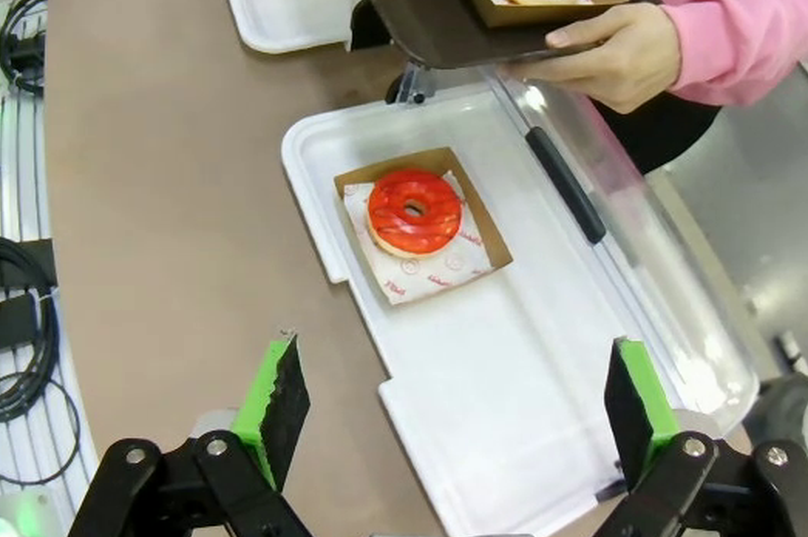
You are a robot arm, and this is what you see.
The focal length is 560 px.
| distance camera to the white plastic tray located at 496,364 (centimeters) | 49.4 |
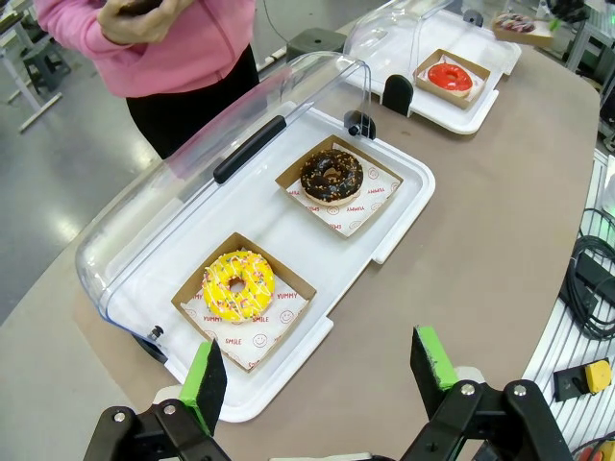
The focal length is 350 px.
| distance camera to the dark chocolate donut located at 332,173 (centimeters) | 50.5 |
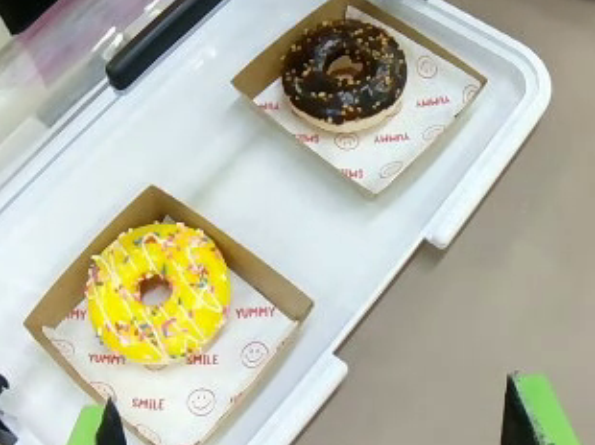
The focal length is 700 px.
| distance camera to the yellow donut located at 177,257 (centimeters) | 43.3 |
